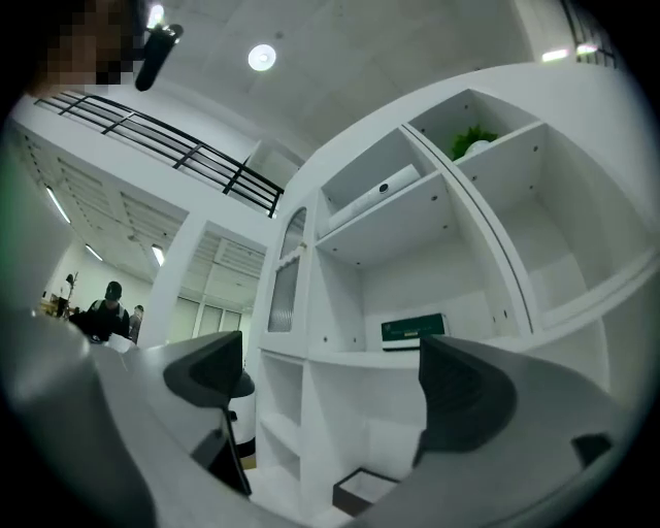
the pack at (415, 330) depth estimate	32.0 cm
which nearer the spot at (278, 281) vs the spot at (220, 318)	the spot at (278, 281)
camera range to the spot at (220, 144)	202.9 cm
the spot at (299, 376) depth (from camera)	53.0 cm
